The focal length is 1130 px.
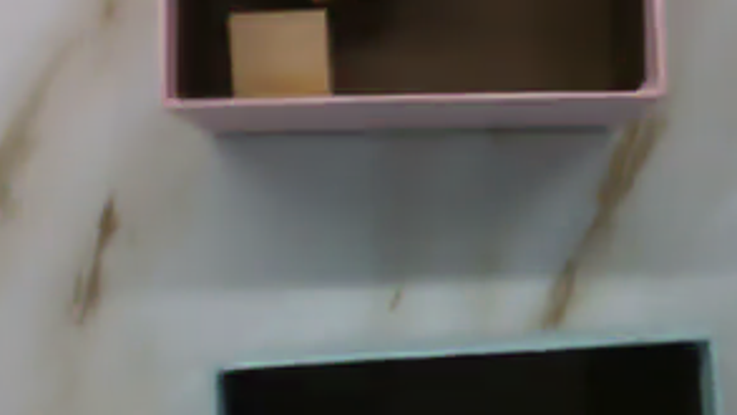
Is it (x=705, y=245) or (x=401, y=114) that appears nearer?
(x=401, y=114)

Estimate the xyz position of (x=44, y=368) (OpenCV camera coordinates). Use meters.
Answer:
(-0.109, 0.054, 0.392)

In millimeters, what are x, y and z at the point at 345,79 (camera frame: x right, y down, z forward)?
(-8, -44, 392)

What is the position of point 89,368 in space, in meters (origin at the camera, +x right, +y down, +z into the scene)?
(-0.094, 0.054, 0.392)

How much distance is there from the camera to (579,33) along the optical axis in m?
0.390

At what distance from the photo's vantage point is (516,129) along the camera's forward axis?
1.286 ft

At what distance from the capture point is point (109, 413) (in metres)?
0.391

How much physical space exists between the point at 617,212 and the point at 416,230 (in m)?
0.070

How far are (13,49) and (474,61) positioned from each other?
0.514 ft

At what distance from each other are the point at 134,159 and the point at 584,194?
0.155m

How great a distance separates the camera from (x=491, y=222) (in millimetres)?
390

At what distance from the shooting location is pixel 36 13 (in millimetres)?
399

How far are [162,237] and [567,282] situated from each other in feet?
0.458

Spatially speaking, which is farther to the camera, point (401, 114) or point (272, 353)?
point (272, 353)

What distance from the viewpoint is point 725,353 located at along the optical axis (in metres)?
0.385

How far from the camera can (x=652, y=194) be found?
38.9 cm

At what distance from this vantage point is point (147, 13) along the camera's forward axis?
0.398m

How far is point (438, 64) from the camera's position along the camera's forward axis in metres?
0.392

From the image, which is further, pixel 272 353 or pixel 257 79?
pixel 272 353

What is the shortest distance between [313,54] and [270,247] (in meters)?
0.071
